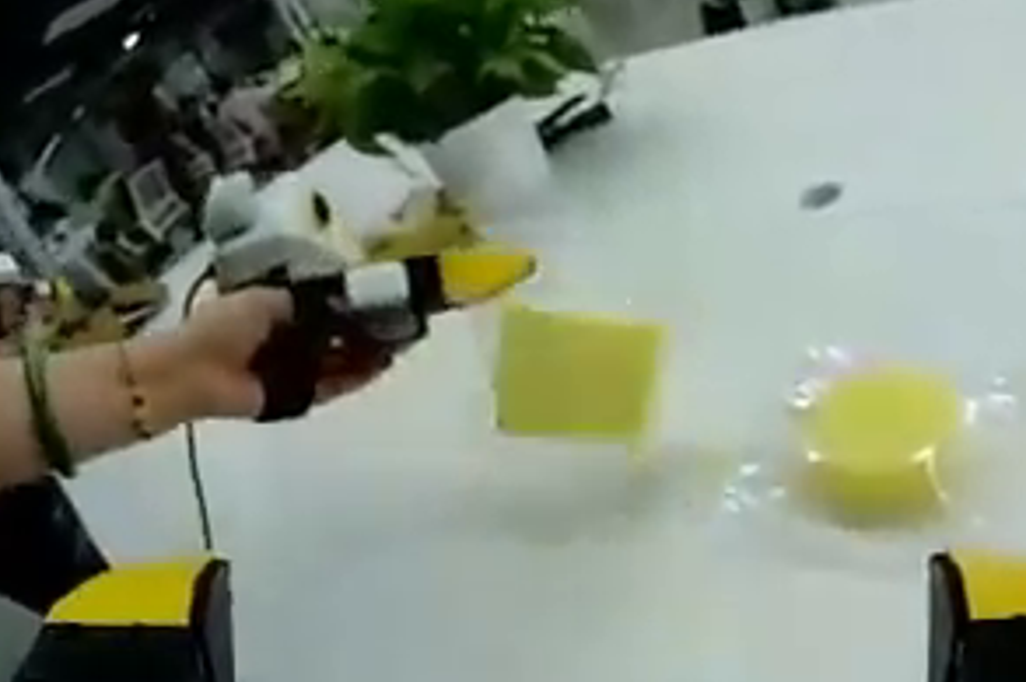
Question: How broad is the square yellow block at <576, 375>? No need to be exact.
Answer: 8 centimetres

Question: Please identify which of the round yellow block at <877, 428> and the square yellow block at <576, 375> is nearest the camera.
Answer: the round yellow block

Question: Report the point-to-point distance between the square yellow block at <576, 375> and the round yellow block at <877, 428>. No need to be exact.
Answer: 16 centimetres

